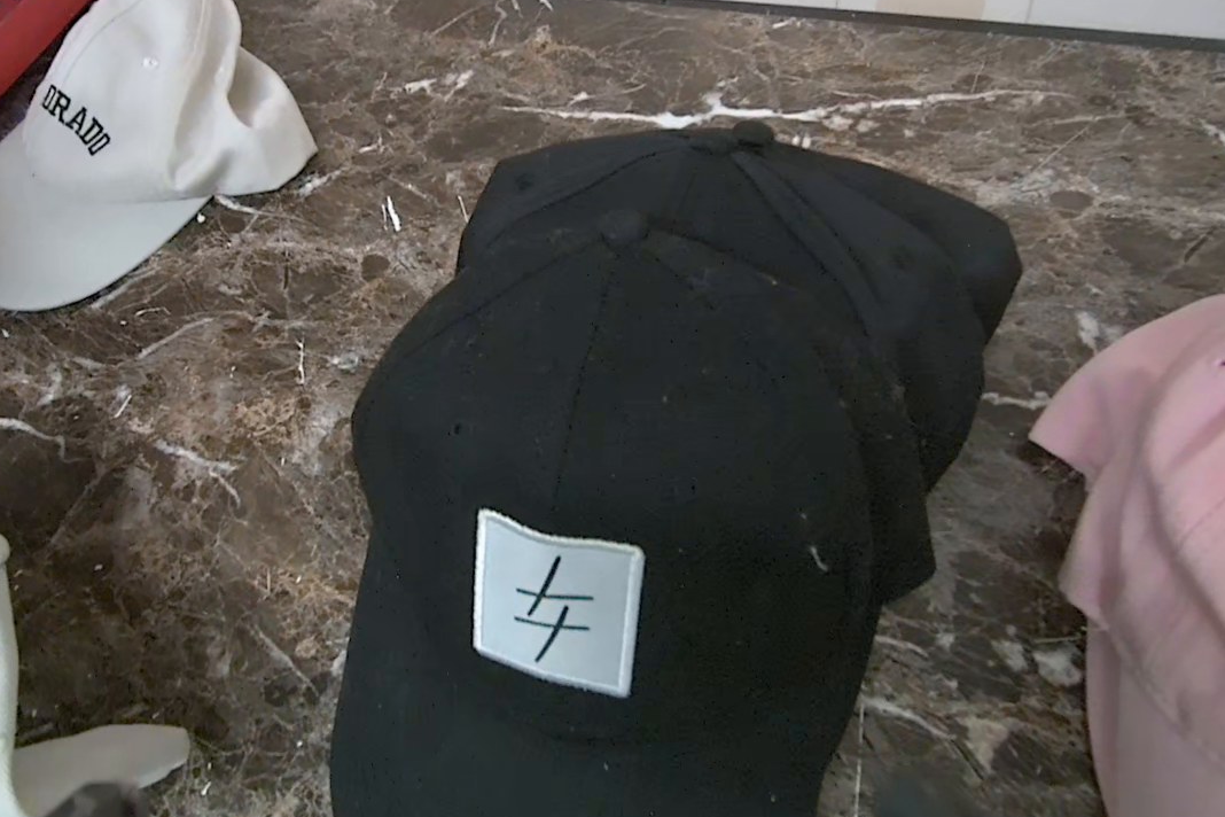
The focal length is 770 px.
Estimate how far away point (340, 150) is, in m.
0.462
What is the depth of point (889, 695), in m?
0.263
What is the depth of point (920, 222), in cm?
26.9
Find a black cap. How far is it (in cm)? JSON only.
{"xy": [640, 458], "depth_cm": 20.6}
